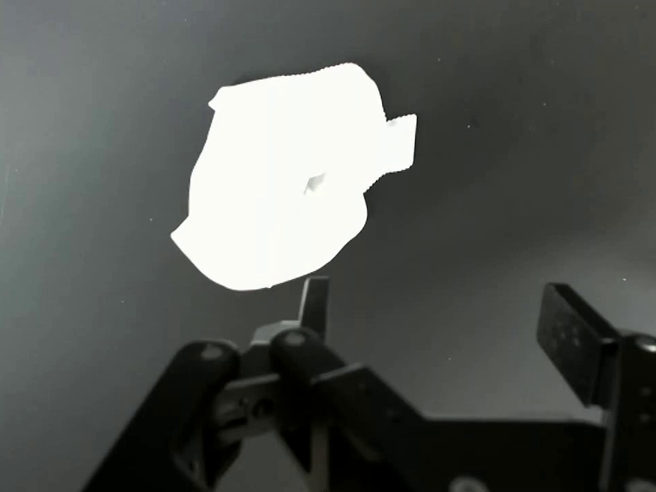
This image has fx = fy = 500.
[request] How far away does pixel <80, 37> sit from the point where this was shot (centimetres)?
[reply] The distance between the lens and pixel <80, 37> is 31.1 cm.
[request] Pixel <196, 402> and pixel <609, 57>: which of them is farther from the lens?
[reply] Looking at pixel <196, 402> and pixel <609, 57>, the one further back is pixel <609, 57>.
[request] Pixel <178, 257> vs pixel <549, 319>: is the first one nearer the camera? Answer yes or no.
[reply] No
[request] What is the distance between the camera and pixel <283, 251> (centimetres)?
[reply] Seen from the camera, pixel <283, 251> lies at a depth of 38.1 cm.
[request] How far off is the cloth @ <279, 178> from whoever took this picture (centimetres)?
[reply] The camera's distance to the cloth @ <279, 178> comes out to 35.5 cm.
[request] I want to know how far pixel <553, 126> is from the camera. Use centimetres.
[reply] Pixel <553, 126> appears at a camera distance of 37.3 cm.
